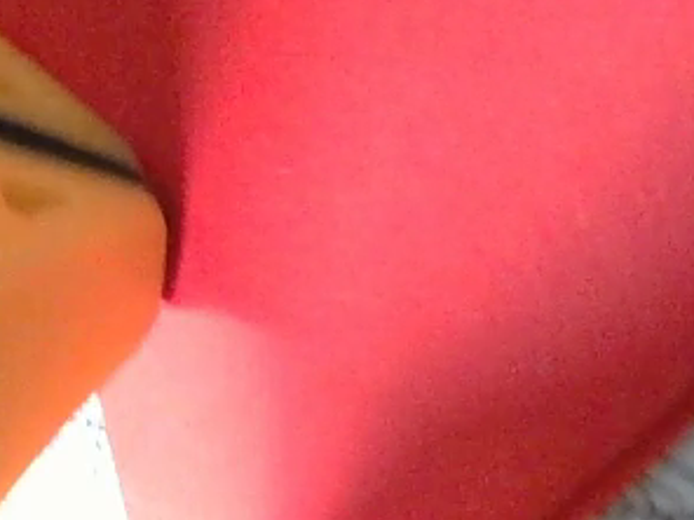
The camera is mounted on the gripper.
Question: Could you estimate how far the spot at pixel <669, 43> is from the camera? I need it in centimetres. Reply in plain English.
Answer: Approximately 5cm.

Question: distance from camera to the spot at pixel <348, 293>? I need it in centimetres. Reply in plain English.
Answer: Depth: 7cm.

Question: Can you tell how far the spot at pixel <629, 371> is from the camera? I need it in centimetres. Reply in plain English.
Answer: Roughly 6cm from the viewpoint.

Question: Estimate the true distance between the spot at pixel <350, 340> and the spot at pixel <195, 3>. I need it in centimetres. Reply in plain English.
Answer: Best guess: 3cm.

